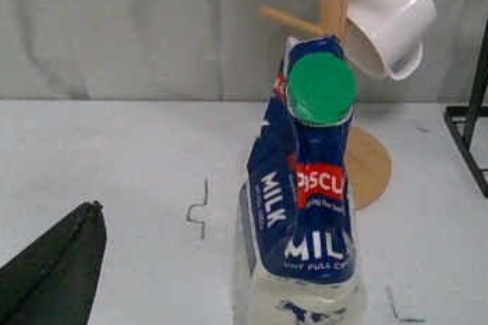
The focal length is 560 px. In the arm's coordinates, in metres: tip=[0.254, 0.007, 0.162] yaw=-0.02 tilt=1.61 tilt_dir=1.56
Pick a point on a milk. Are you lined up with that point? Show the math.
Milk: at (297, 236)
Spot straight below the gripper: below the image
Offset right in the image ≈ 0.008 m
Offset up in the image ≈ 0.117 m
Image right, in the arm's axes = (cos(yaw), sin(yaw)) = (cos(-0.02), sin(-0.02)) = (1.000, -0.020)
Image up, in the arm's axes = (-sin(yaw), cos(yaw)) = (0.020, 1.000)
Move = offset right · image right + offset up · image up = 0.008 · (1.000, -0.020) + 0.117 · (0.020, 1.000) = (0.010, 0.117) m
New position = tip + move = (0.254, 0.007) + (0.010, 0.117) = (0.264, 0.124) m
Length of the move = √(0.010² + 0.117²) = 0.117 m
Lined up (within 0.02 m)? 0.117 ≥ 0.02, so no
